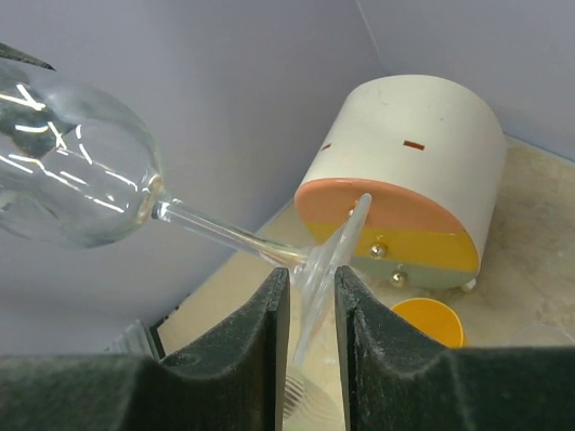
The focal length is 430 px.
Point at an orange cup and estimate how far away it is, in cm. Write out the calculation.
Location: (429, 315)
Edges: (406, 300), (465, 339)
Size in pixels = √((465 − 406)² + (339 − 300)²) = 71 px
Physical size ≈ 7.1 cm
Depth = focal length × physical size ÷ size in pixels = 430 × 7.1 ÷ 71 = 43.0 cm
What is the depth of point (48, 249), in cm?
71.2
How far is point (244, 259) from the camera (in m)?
0.85
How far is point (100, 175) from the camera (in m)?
0.17
